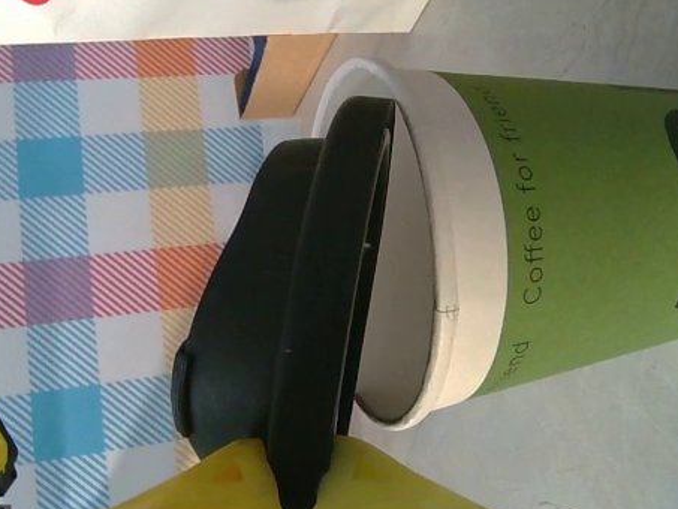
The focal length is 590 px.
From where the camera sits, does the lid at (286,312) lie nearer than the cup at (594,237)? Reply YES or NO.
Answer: YES
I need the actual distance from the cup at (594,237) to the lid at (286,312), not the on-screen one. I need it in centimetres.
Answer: 7
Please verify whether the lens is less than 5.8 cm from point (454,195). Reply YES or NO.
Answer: NO
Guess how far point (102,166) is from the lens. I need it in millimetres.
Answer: 809
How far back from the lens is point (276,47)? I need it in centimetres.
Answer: 47
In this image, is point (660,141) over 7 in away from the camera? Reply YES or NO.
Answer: NO
